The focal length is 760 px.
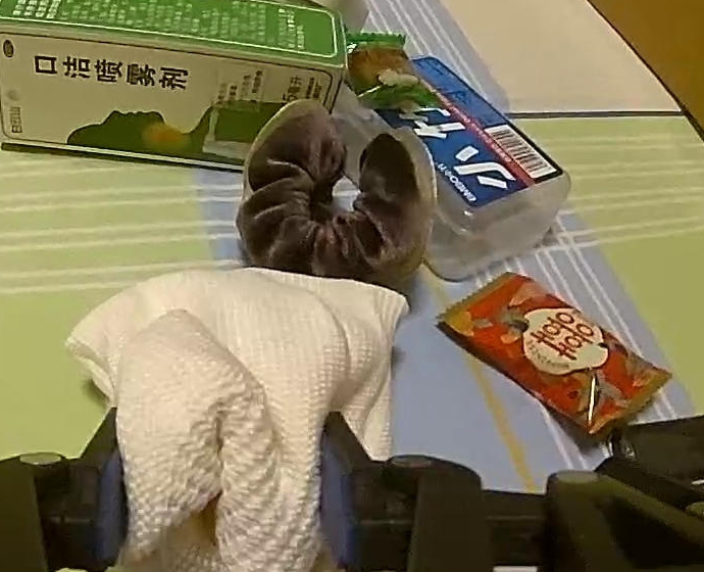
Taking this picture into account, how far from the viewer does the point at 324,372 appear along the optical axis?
6.03 inches

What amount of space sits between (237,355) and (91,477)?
5.2 centimetres

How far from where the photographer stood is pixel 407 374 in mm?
226

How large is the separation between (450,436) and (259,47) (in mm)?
129

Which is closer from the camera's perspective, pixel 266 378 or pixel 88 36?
pixel 266 378

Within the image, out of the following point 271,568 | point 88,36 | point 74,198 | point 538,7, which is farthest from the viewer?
point 538,7

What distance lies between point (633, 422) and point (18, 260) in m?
0.199

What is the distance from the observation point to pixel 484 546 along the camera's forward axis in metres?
0.084

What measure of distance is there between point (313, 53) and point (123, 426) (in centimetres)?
14.3

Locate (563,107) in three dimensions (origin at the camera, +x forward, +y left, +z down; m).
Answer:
(0.338, -0.100, -0.080)

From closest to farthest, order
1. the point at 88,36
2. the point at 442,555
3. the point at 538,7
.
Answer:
1. the point at 442,555
2. the point at 88,36
3. the point at 538,7

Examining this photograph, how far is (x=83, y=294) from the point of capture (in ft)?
0.707

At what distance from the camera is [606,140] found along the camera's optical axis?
33.1 centimetres

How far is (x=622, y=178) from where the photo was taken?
0.315 m

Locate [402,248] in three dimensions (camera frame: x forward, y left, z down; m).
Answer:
(0.218, -0.015, -0.011)

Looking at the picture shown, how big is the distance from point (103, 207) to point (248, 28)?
7.5 centimetres

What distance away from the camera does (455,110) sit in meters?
0.266

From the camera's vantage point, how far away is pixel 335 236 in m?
0.217

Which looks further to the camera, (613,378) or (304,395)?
(613,378)

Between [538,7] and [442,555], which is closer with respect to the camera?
[442,555]

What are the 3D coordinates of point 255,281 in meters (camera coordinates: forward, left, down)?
(0.170, 0.022, -0.001)

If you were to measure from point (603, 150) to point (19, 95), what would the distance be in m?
0.242

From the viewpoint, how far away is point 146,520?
0.400ft
